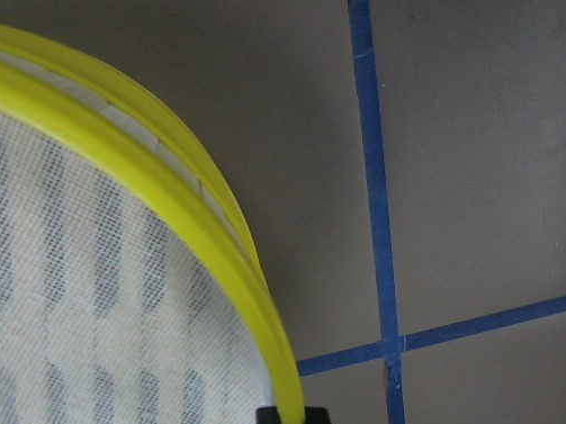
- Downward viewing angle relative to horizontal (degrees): 72 deg
